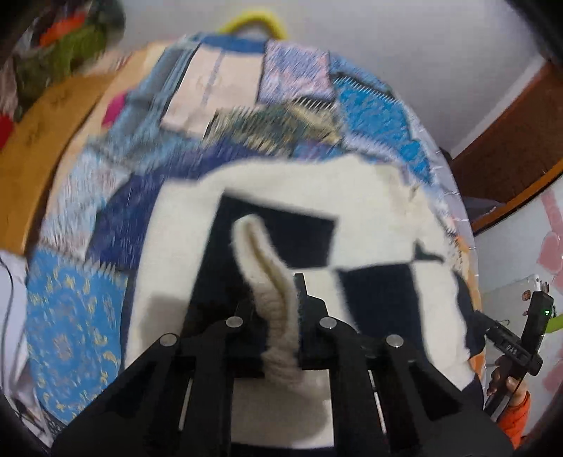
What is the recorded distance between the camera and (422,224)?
235mm

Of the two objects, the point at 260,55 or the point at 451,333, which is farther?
the point at 260,55

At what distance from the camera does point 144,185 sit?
0.671 feet

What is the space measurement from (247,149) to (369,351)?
0.234 metres

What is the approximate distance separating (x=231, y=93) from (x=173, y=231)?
346mm

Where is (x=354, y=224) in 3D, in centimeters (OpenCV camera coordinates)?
(6.9, -0.3, 19.9)

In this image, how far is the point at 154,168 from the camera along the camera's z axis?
21.3 centimetres

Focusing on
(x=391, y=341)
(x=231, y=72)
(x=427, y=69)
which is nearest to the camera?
(x=391, y=341)

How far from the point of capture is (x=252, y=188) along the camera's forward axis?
0.186 metres

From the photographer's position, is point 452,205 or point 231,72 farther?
point 452,205

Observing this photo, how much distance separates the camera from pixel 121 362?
117 millimetres

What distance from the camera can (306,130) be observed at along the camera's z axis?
13.12 inches

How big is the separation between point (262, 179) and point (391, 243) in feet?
0.462

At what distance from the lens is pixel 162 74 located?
31.1cm

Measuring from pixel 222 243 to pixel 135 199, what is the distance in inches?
5.14

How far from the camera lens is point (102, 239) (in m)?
0.174

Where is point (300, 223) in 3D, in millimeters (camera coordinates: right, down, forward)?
(16, -3, 184)
